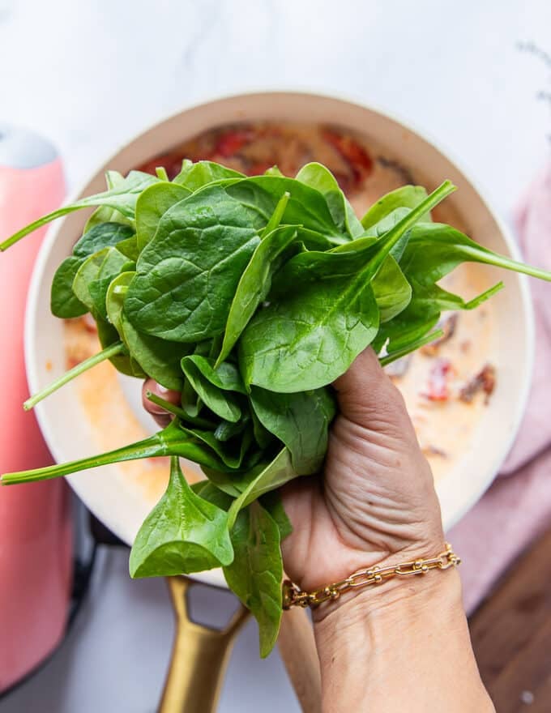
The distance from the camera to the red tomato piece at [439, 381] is 529 mm.
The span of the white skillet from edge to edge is 244 mm.
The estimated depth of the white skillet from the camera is 508 mm.
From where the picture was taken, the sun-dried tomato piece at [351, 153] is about 528 mm away.
